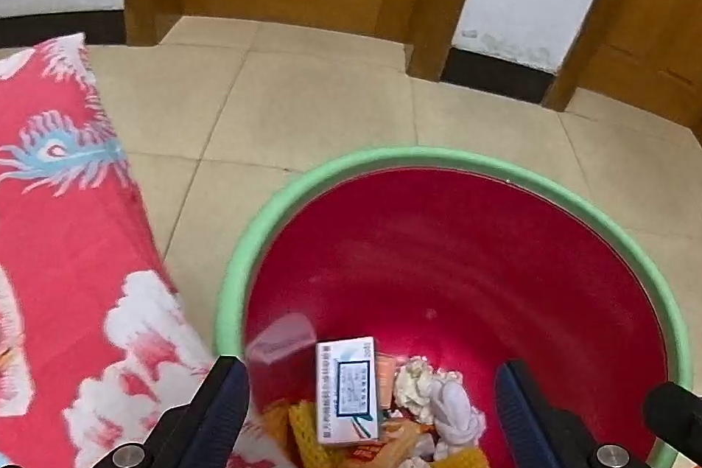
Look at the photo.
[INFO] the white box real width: 50 millimetres
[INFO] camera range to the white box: 358 millimetres
